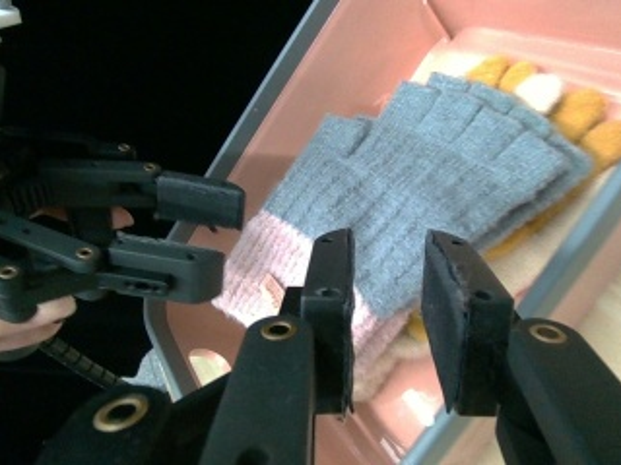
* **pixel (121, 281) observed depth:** 16 cm
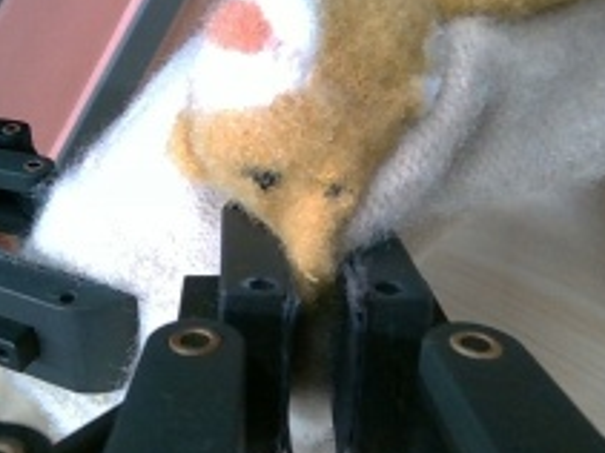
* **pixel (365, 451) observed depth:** 8 cm
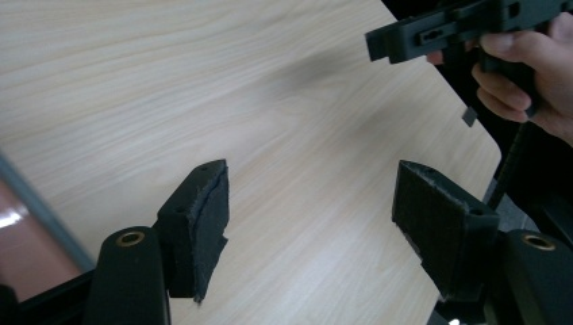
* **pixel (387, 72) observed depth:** 41 cm
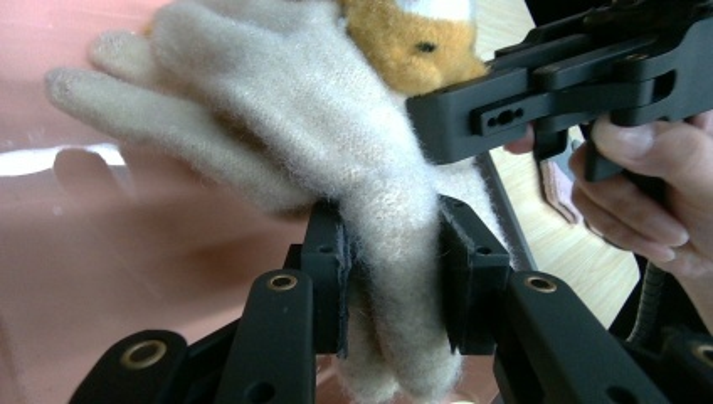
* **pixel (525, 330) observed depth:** 6 cm
